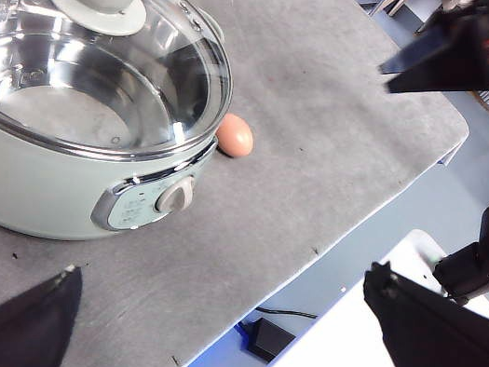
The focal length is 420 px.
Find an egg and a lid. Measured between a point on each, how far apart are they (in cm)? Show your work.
Egg: pixel (237, 135), depth ≈ 51.6 cm
Lid: pixel (79, 62), depth ≈ 43.8 cm
Gap across the image ≈ 17.6 cm
Depth gap = 51.6 − 43.8 = 7.8 cm
Total distance = √(gap across the image² + depth gap²) = √(17.6² + 7.8²) = 19.3 cm
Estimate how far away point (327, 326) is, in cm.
45.7
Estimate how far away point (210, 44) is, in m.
0.397
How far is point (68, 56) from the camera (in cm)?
42.9
